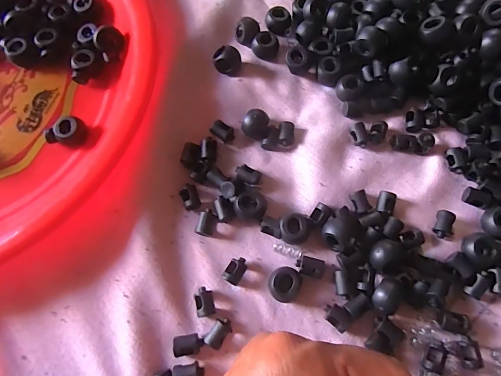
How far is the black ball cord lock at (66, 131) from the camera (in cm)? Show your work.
Endpoints: (44, 132), (87, 132)
True size ≈ 2.7 cm
Size in the image = 87 - 44 = 43 px
Focal length ≈ 370 px
Distance from the camera = focal length × true size / size in the image = 370 × 2.7 / 43 = 23.2 cm
